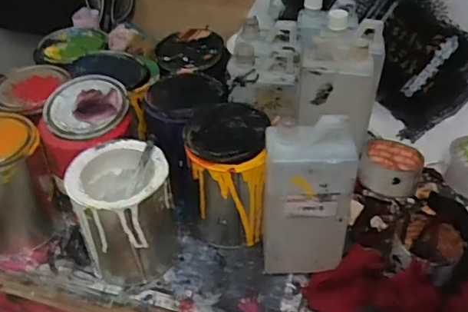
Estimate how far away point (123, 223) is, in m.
0.547
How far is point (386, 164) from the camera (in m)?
0.688
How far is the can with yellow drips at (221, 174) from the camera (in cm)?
64.4
